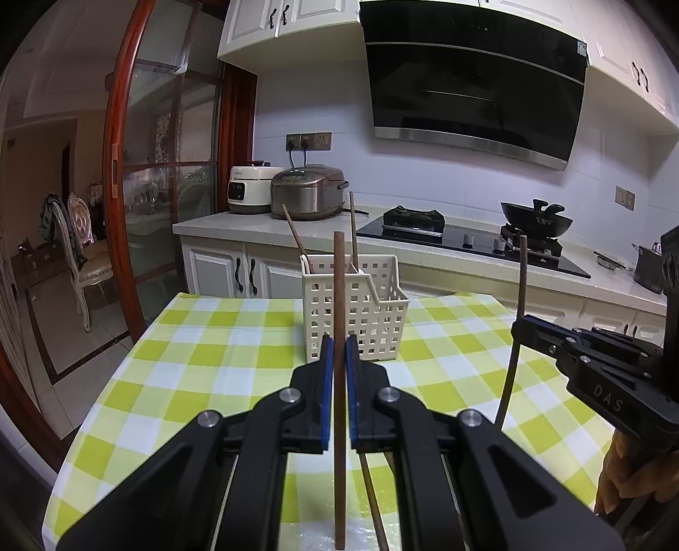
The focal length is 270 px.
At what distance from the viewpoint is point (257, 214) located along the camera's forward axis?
1.153 m

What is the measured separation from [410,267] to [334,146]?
842 millimetres

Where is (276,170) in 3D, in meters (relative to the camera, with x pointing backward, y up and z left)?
(-1.131, 0.482, 0.291)

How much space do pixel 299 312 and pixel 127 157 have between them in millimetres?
1009

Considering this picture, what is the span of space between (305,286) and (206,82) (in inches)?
56.60

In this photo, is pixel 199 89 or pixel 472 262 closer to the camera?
pixel 472 262

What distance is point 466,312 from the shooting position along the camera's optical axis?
553mm

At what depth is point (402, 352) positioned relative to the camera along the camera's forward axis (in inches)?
16.40

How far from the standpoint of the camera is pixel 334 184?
101.5cm

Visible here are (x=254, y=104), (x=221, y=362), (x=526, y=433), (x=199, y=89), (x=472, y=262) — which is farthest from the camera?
(x=254, y=104)

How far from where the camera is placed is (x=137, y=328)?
0.935m

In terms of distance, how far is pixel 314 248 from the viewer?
761 mm

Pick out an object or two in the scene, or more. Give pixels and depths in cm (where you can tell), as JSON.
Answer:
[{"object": "counter", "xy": [237, 223]}, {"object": "upright brown chopstick", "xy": [339, 297]}, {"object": "glass sliding door", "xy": [168, 176]}, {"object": "gas hob", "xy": [469, 236], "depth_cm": 70.4}, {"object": "white perforated utensil basket", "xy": [353, 313], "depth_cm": 35.1}, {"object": "black wok", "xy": [537, 220], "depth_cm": 67.9}]

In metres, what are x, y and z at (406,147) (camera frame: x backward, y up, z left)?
(-1.105, 0.598, -0.310)

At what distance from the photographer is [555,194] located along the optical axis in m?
0.916

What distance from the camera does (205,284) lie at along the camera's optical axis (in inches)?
40.16

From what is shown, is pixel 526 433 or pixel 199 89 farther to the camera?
pixel 199 89

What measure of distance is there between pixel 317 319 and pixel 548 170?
4.219ft
